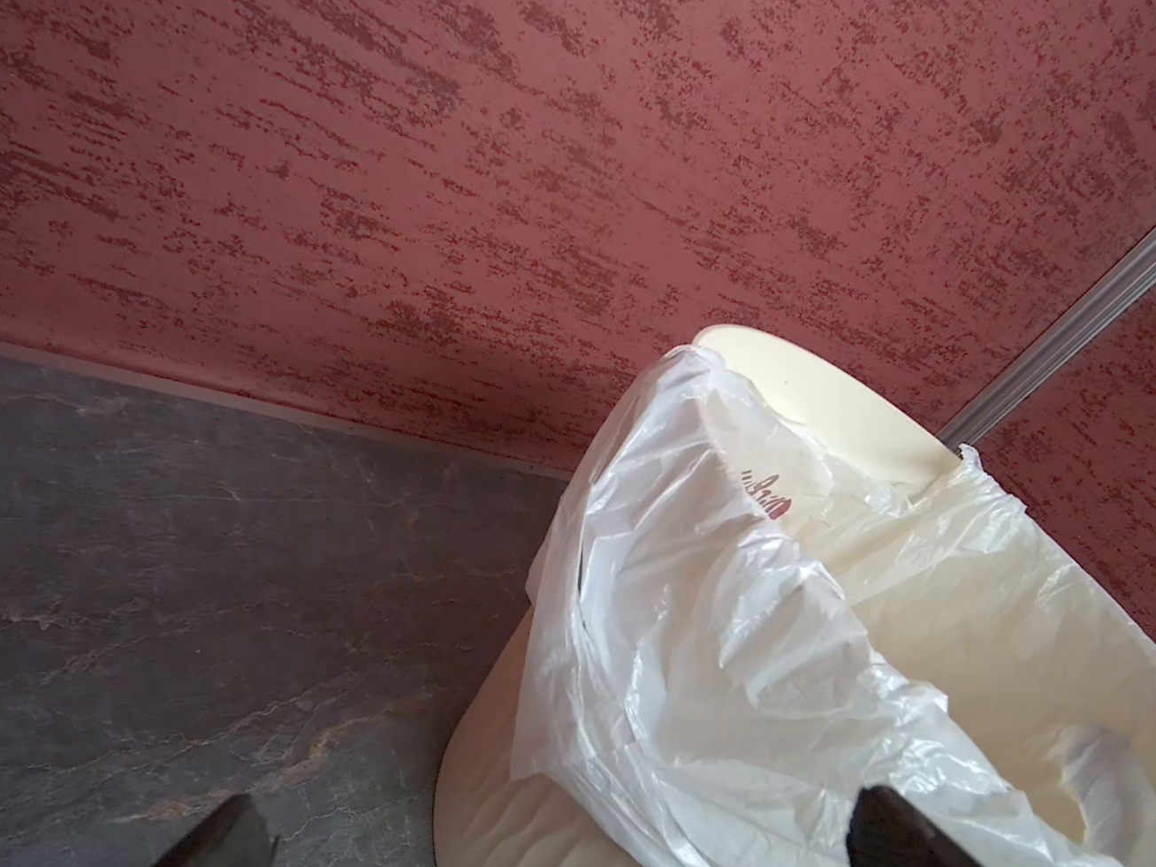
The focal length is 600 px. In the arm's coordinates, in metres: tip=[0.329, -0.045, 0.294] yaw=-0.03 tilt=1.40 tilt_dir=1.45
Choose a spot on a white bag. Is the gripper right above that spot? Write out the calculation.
White bag: pixel (799, 635)
Where the gripper would land: below the picture
Offset right in the picture ≈ 0.062 m
Offset up in the picture ≈ 0.050 m
Picture right, in the arm's axes = (cos(yaw), sin(yaw)) = (cos(-0.03), sin(-0.03)) = (1.000, -0.030)
Picture up, in the arm's axes = (-sin(yaw), cos(yaw)) = (0.030, 1.000)
Move = offset right * picture right + offset up * picture up = 0.062 * (1.000, -0.030) + 0.050 * (0.030, 1.000) = (0.064, 0.048) m
Target = tip + move = (0.329, -0.045) + (0.064, 0.048) = (0.393, 0.003) m
Length of the move = sqrt(0.064^2 + 0.048^2) = 0.080 m
Lined up (within 0.02 m)? 0.080 >= 0.02, so no
